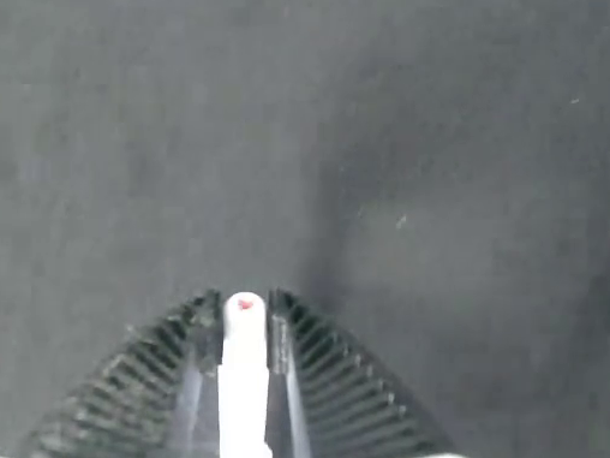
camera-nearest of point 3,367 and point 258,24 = point 258,24
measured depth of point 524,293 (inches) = 6.4
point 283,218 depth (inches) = 6.1
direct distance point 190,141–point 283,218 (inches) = 1.3
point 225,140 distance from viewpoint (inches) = 5.7
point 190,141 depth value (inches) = 5.7
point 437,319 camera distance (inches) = 6.6
